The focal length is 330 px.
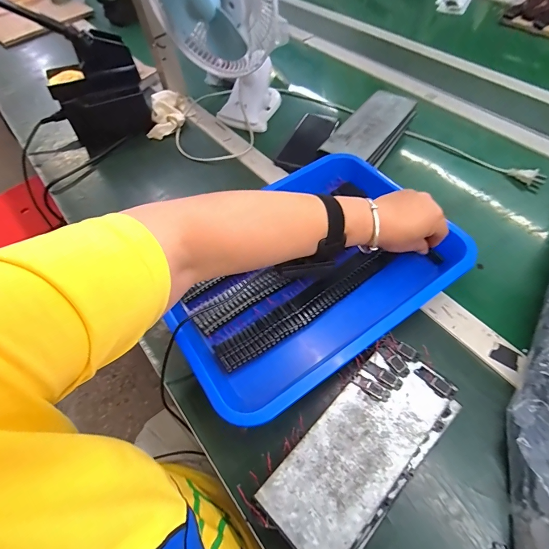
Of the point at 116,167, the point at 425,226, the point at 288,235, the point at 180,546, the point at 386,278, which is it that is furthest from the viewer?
the point at 116,167

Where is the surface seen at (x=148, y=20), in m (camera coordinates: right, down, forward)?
(-0.227, -0.458, 0.598)

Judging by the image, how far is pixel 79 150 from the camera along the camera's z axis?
655 millimetres

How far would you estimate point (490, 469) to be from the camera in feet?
1.040

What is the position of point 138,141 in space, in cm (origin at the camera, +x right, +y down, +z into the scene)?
(-26.8, -26.2, 65.2)

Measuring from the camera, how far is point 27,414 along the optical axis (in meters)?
0.181

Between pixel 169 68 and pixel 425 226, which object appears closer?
pixel 425 226

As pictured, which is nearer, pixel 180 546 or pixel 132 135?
pixel 180 546

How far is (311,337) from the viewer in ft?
1.321

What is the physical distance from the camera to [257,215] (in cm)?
29.8

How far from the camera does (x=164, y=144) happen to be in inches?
25.70

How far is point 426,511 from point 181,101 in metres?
0.762

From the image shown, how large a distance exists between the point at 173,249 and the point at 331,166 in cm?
33.0

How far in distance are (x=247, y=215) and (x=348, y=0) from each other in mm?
1525

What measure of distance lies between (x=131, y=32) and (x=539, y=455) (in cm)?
144.7

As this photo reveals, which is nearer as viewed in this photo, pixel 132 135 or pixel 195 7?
pixel 195 7

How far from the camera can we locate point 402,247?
38.5 centimetres

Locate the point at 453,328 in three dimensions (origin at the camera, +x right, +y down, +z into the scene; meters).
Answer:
(0.214, 0.064, 0.397)

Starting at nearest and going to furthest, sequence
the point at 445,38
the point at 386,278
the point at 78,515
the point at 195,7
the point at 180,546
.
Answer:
the point at 78,515, the point at 180,546, the point at 386,278, the point at 195,7, the point at 445,38

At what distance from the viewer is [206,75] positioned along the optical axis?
2.448 ft

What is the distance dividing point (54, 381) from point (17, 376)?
0.088 ft

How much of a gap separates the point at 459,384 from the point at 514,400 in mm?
50

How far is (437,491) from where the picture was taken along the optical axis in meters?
0.310
